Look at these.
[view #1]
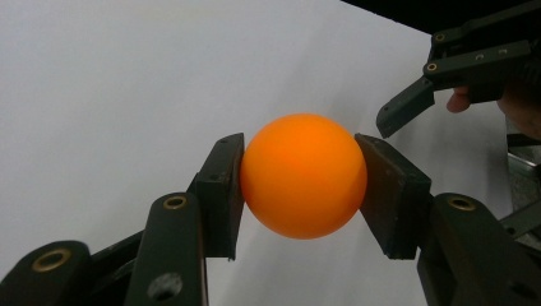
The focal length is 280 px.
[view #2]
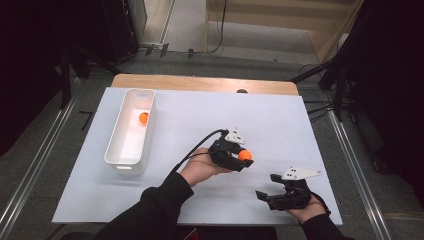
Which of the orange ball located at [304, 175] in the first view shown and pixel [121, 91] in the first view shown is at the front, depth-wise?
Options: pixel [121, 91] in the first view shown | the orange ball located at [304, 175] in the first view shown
the orange ball located at [304, 175] in the first view shown
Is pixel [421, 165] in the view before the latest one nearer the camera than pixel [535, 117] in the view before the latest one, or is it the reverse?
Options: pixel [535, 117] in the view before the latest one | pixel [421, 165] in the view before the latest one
pixel [535, 117] in the view before the latest one
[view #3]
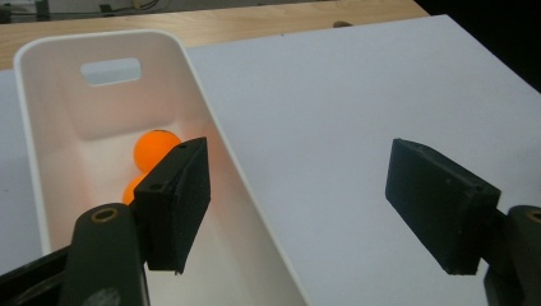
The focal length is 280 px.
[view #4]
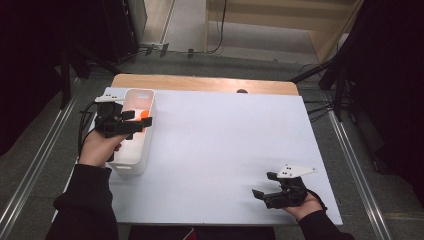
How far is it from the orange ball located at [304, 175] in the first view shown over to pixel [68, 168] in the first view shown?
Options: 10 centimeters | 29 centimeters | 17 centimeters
17 centimeters
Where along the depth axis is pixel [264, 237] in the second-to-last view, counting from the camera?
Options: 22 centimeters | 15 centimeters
15 centimeters
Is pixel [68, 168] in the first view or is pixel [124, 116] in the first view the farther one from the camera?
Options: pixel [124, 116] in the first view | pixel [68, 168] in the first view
pixel [124, 116] in the first view
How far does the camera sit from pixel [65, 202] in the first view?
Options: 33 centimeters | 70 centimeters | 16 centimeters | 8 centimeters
16 centimeters
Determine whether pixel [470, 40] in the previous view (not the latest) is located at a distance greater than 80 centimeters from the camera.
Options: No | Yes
No
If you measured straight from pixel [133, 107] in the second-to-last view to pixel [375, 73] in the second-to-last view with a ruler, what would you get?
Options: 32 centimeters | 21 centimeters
32 centimeters
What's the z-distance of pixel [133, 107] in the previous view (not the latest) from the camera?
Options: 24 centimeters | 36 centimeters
24 centimeters
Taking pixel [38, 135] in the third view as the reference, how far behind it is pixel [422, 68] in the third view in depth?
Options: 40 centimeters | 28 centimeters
28 centimeters
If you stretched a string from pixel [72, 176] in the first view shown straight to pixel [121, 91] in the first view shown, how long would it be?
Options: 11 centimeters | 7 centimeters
7 centimeters
